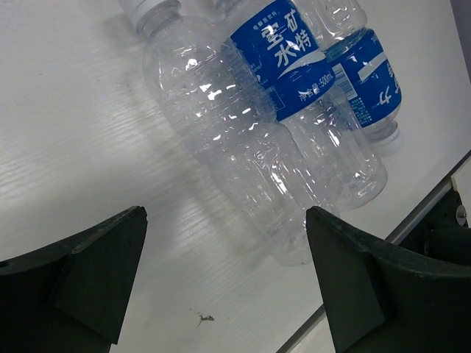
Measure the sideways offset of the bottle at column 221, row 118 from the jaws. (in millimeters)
5 mm left
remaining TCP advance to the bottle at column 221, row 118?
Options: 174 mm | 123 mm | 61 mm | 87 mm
87 mm
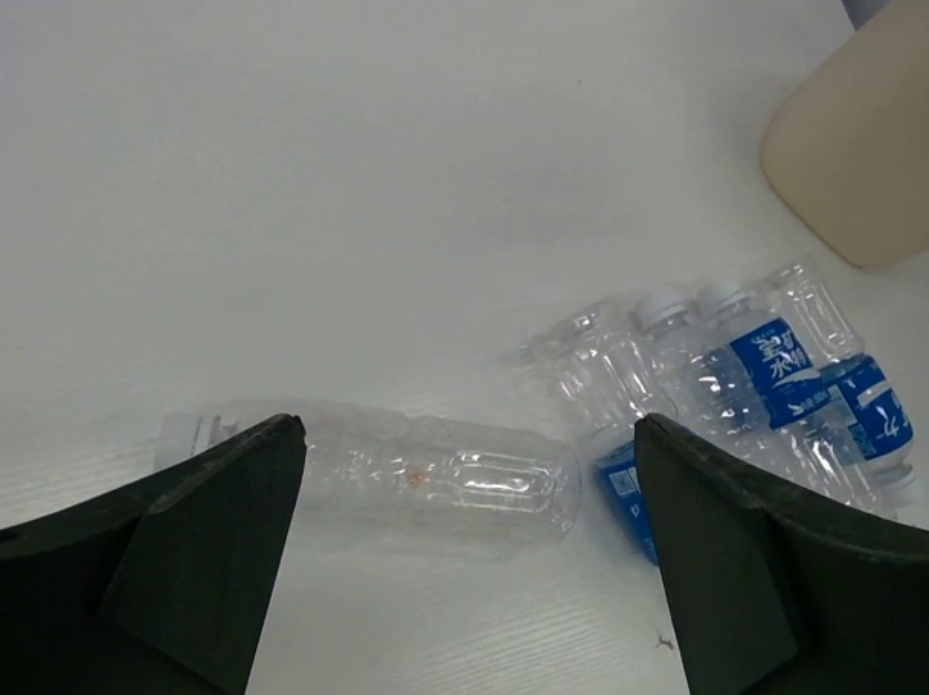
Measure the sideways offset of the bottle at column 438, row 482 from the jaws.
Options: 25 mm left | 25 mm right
25 mm left
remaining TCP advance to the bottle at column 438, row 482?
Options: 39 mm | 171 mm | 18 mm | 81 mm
81 mm
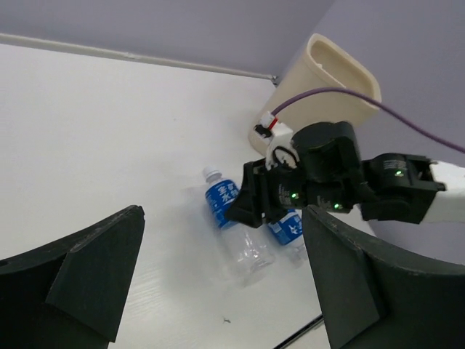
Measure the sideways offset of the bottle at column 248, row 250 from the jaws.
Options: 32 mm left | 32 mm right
32 mm right
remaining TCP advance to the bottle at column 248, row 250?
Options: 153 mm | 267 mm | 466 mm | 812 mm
153 mm
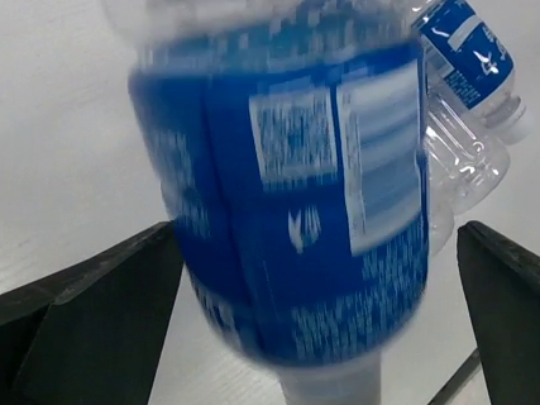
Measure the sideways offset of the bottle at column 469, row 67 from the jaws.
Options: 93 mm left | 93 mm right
93 mm right
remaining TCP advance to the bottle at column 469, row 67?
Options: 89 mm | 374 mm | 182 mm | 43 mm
182 mm
